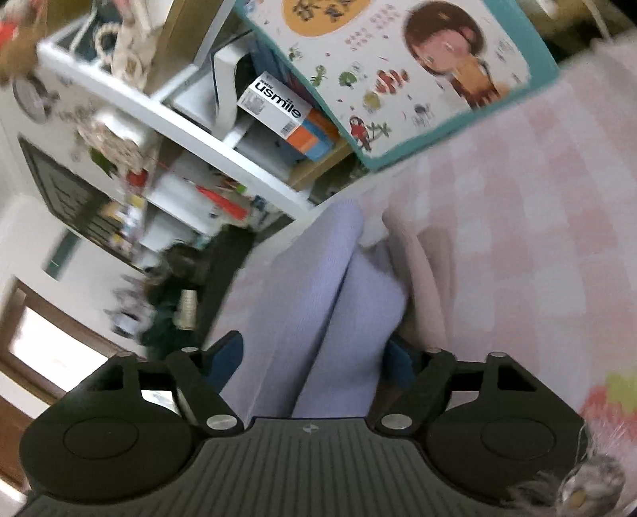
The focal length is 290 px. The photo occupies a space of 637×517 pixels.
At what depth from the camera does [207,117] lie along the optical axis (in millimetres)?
439

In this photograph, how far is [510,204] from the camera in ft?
0.51

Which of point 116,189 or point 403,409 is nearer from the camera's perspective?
point 403,409

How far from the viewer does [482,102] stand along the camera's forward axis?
20.0cm

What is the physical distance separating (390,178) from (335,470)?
30.0cm

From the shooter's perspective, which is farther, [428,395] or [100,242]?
[100,242]

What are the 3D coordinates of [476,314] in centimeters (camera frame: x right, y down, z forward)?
(9.4, 2.7, 14.5)

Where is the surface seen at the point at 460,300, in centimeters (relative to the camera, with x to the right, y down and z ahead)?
(9.1, 2.1, 15.9)

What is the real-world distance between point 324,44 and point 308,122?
0.13m

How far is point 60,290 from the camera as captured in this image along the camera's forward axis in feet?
6.11

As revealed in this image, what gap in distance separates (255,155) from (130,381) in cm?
44.6

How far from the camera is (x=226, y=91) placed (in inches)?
14.20

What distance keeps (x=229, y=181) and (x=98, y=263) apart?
2159 millimetres

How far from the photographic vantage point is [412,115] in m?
0.26

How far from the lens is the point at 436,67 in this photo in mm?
205

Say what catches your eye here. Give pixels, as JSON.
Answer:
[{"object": "lavender folds", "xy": [318, 302]}, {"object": "beige garment", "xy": [425, 270]}]

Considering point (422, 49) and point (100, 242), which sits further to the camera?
point (100, 242)

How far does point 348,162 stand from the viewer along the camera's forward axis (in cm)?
42.7
